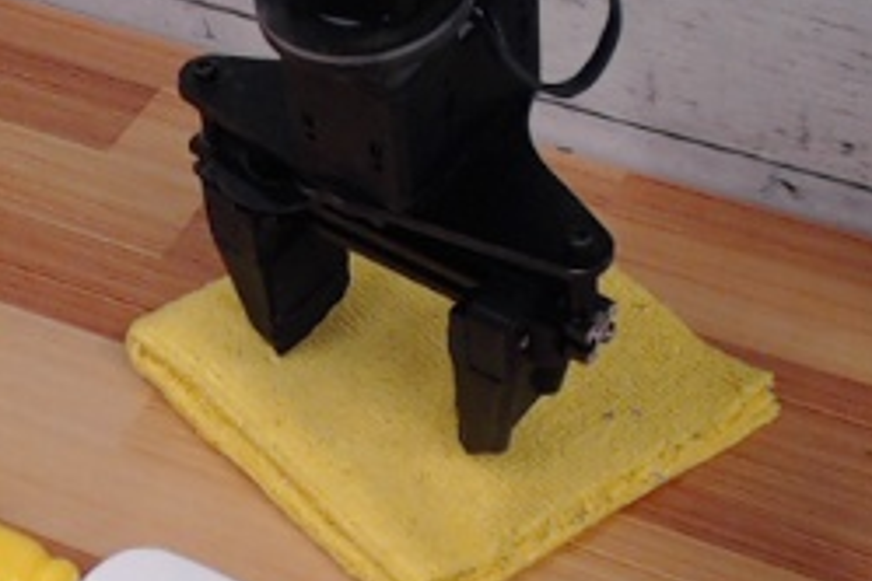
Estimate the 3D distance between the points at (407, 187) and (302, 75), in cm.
2.9
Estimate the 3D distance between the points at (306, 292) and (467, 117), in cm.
7.6
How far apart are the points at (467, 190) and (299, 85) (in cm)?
3.8
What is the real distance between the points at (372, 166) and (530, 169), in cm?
3.1
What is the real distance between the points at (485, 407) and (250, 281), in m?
0.06
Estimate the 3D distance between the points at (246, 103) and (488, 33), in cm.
5.6
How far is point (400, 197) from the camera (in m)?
0.41
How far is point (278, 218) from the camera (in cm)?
44.6
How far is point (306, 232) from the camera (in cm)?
46.3
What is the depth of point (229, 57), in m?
0.44
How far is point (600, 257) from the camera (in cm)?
39.2
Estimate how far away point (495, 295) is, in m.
0.41
